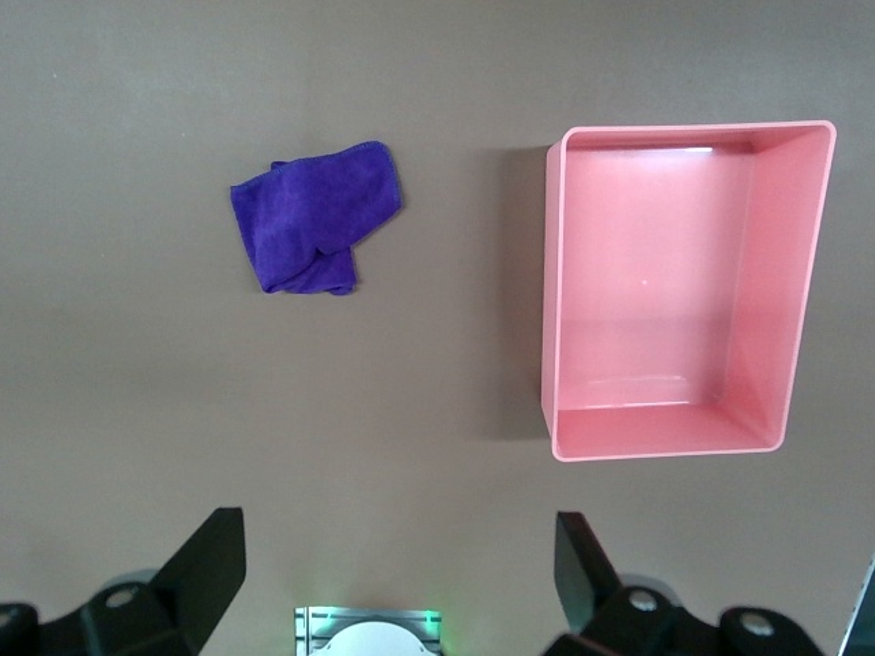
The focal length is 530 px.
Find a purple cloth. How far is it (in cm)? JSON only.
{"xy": [305, 211], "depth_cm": 52.2}
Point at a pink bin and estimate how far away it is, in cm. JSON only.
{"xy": [681, 226], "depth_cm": 56.9}
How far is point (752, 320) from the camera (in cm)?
57.1
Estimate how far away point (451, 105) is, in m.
0.530
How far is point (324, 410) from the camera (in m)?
0.620
